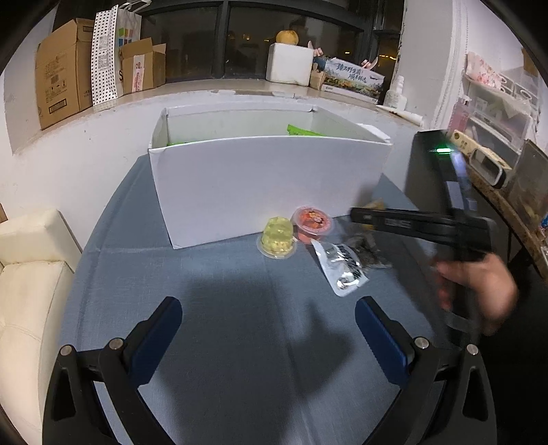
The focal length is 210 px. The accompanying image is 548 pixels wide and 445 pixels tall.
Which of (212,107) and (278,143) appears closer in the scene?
(278,143)

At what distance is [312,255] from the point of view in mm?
235

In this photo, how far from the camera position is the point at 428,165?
0.651m

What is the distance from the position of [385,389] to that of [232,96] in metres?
0.552

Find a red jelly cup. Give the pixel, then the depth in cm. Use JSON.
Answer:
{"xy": [312, 221], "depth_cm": 23.2}

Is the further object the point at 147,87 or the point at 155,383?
the point at 147,87

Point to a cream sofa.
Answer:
[27,274]

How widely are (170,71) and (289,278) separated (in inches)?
40.15

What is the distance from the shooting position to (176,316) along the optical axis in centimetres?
9.5

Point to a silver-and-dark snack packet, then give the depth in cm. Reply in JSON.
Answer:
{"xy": [346, 265], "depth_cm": 21.3}

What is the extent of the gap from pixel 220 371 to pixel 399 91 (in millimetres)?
1001

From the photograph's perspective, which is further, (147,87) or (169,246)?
(147,87)

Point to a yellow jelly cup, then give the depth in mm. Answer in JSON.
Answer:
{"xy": [276, 236], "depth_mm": 220}

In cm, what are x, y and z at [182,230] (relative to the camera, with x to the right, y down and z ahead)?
(-9.1, -0.7, 20.6)

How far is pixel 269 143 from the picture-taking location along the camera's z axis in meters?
0.172

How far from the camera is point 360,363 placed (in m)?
0.152

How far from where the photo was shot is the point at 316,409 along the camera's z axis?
12.2cm

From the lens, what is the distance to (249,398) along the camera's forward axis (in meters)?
0.127

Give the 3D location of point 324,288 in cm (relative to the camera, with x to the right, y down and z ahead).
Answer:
(5.6, 5.3, 20.6)

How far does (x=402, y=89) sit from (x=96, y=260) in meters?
1.057

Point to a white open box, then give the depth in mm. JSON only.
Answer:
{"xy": [267, 185], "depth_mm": 206}

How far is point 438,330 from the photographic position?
172mm
